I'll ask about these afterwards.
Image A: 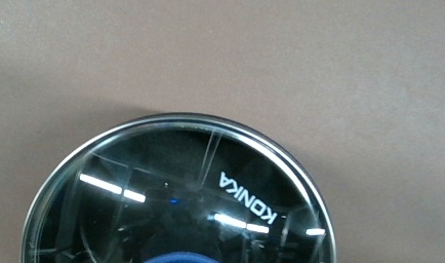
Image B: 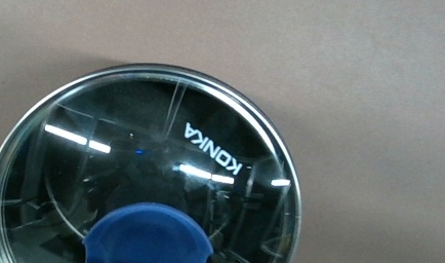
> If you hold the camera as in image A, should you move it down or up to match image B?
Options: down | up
down
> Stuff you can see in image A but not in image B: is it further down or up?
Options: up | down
up
